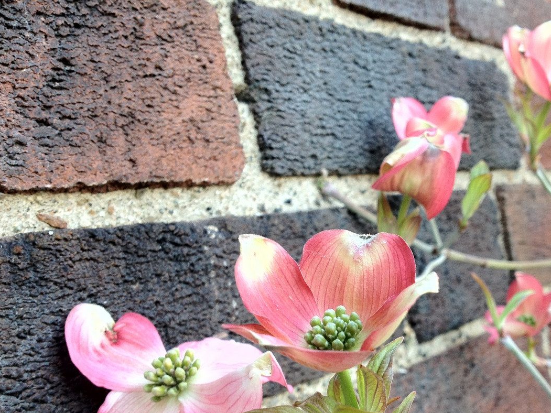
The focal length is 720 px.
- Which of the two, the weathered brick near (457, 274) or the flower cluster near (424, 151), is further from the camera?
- The weathered brick.
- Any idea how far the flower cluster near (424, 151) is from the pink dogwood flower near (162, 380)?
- 100 mm.
